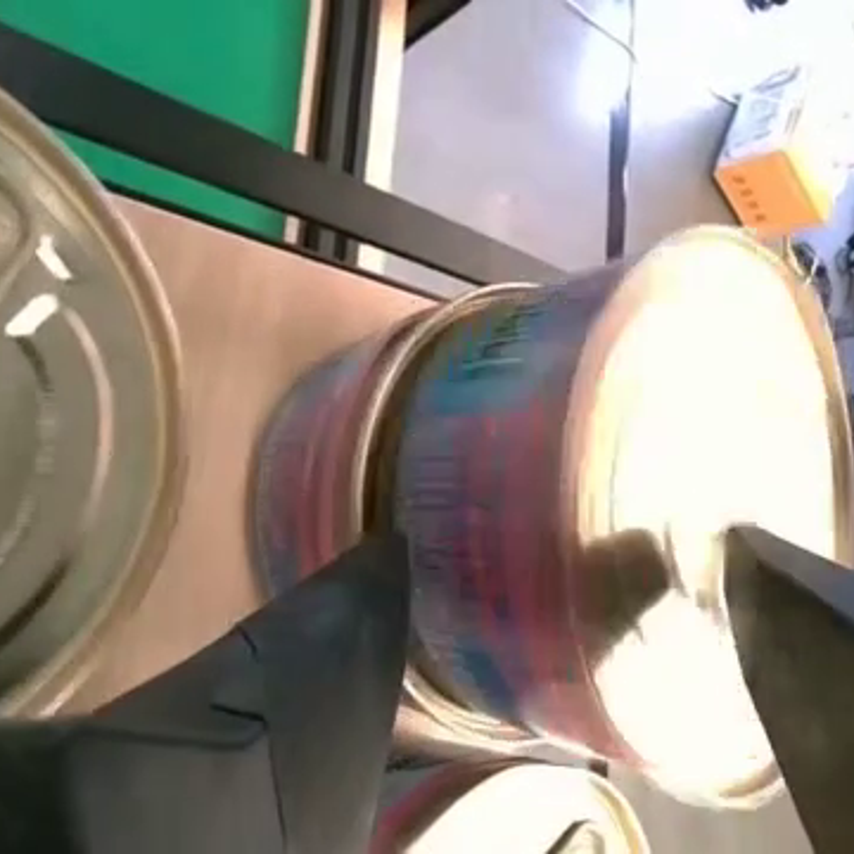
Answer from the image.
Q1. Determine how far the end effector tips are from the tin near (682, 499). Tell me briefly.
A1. The Euclidean distance from the gripper fingertips to the tin near (682, 499) is 0.6 inches.

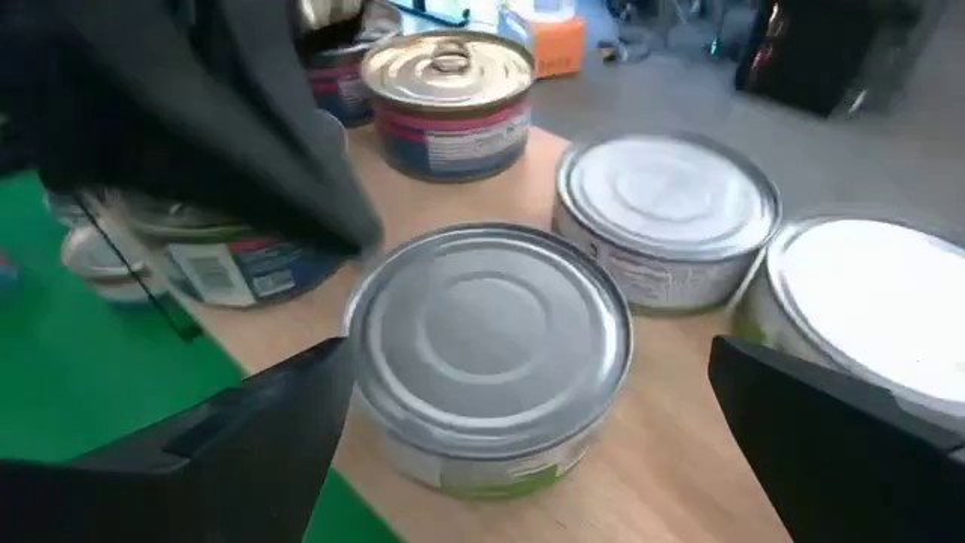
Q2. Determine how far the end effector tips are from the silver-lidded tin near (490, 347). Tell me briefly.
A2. The Euclidean distance from the gripper fingertips to the silver-lidded tin near (490, 347) is 1.0 inches.

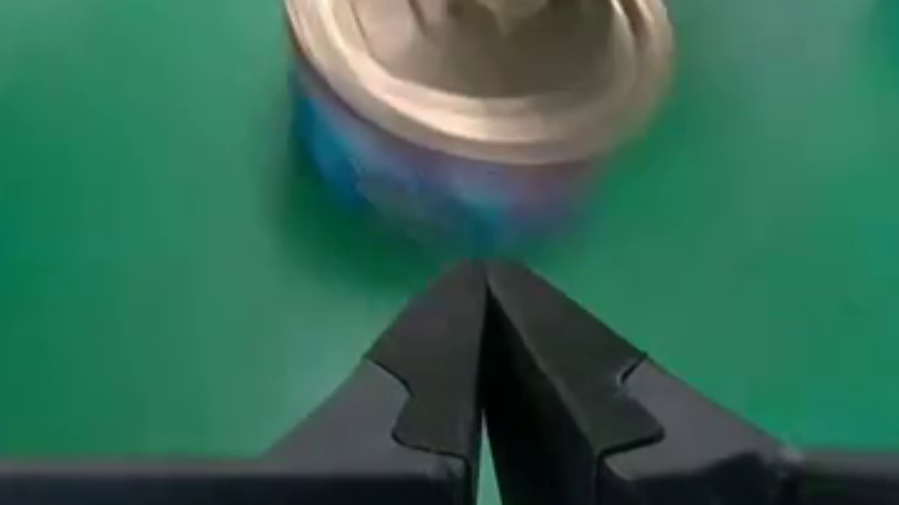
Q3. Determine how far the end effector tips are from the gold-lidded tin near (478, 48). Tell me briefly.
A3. The Euclidean distance from the gripper fingertips to the gold-lidded tin near (478, 48) is 2.8 inches.

